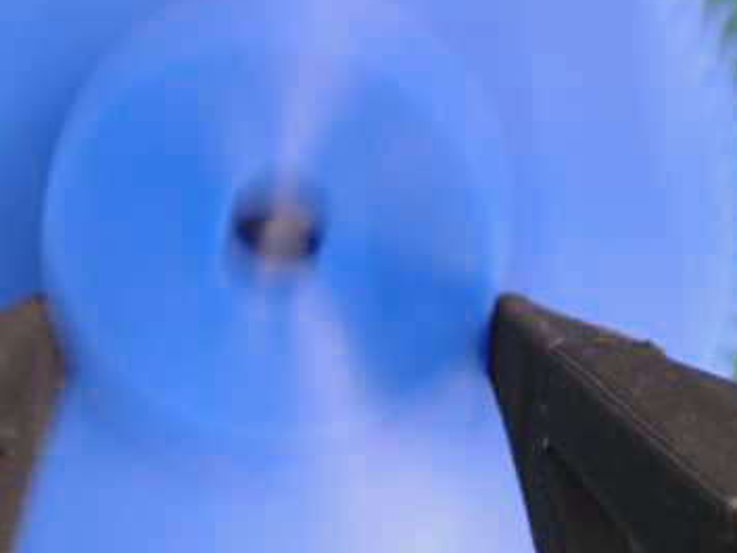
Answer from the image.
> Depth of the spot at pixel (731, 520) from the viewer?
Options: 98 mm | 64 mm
98 mm
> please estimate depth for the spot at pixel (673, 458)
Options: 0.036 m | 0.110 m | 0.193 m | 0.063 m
0.110 m
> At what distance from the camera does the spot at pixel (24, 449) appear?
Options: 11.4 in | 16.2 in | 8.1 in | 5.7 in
5.7 in
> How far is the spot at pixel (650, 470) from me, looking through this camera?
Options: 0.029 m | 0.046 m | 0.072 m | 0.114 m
0.114 m
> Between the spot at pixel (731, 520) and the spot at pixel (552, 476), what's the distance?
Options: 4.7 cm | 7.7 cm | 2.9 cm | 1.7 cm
4.7 cm
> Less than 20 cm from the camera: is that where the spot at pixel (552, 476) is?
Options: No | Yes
Yes
